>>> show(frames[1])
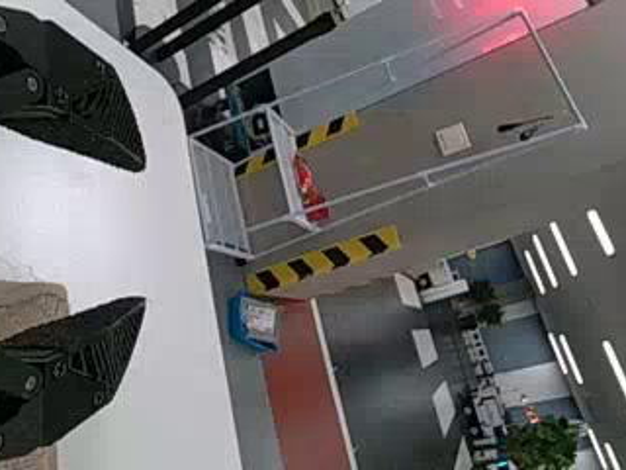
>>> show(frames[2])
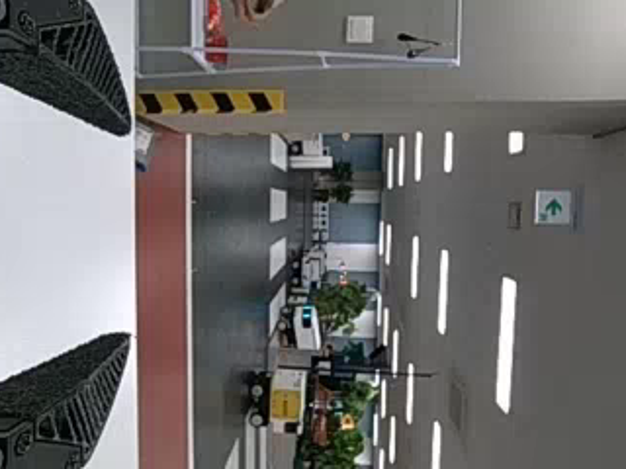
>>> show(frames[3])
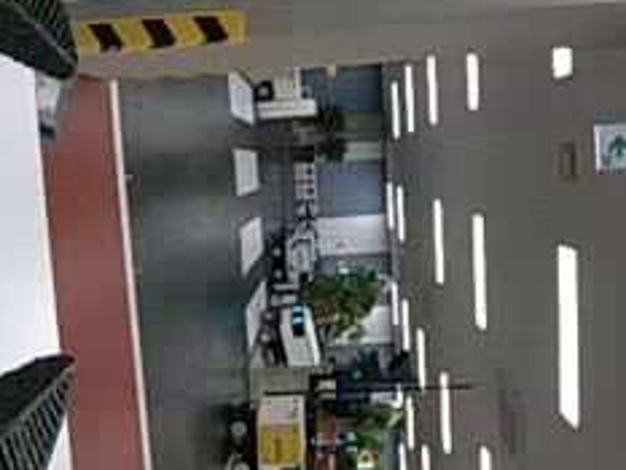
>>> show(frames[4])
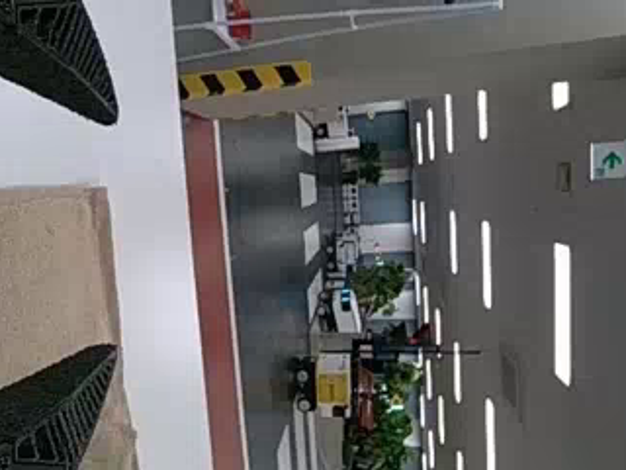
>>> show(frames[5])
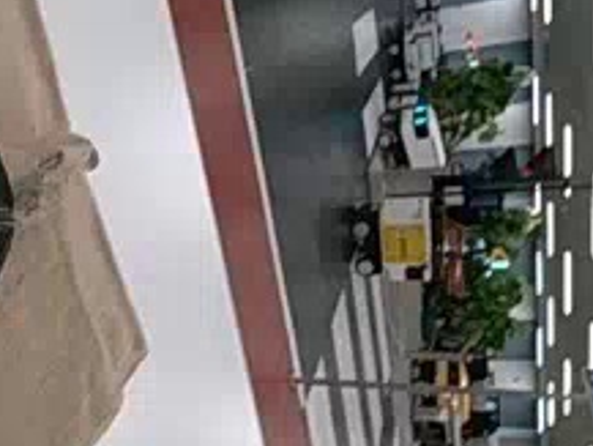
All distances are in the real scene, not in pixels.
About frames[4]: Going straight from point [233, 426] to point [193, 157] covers two hundred three centimetres.
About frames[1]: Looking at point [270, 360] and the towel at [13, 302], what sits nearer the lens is the towel at [13, 302].
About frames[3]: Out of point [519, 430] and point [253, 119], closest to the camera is point [519, 430].
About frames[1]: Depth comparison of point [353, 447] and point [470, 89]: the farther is point [353, 447].
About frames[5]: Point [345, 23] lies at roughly six hundred five centimetres from the camera.
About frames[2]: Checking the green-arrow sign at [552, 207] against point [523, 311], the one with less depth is the green-arrow sign at [552, 207].
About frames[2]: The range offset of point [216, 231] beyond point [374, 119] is one hundred fifty-three centimetres.
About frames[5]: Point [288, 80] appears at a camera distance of four hundred seven centimetres.
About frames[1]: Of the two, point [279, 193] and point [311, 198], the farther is point [279, 193].
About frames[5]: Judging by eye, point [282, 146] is three hundred eighty-seven centimetres from the camera.
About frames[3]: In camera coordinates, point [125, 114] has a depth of three hundred twenty-two centimetres.
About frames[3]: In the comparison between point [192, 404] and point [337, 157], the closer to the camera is point [192, 404].
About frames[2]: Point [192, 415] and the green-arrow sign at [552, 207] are three hundred eight centimetres apart.
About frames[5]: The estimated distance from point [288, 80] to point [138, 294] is three hundred seventy-eight centimetres.
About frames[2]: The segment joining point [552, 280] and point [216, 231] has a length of two hundred eighty-one centimetres.
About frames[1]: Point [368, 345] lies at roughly four hundred seven centimetres from the camera.
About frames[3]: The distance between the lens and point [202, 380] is four hundred sixty-eight centimetres.
